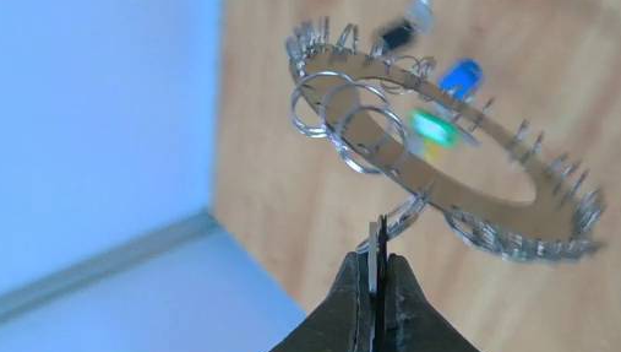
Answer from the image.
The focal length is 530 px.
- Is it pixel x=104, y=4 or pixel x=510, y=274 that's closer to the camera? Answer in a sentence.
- Between pixel x=510, y=274 and pixel x=104, y=4, the nearer to the camera turns out to be pixel x=510, y=274.
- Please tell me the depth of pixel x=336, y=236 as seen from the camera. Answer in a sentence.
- From where the picture was taken, pixel x=336, y=236 is about 61.1cm away.
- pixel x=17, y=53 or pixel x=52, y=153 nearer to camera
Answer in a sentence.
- In this photo, of pixel x=17, y=53 and pixel x=52, y=153, the one closer to the camera is pixel x=17, y=53.
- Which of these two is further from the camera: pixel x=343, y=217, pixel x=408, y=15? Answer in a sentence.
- Comparing how far pixel x=343, y=217 and pixel x=408, y=15 are from the camera, the farther is pixel x=343, y=217.
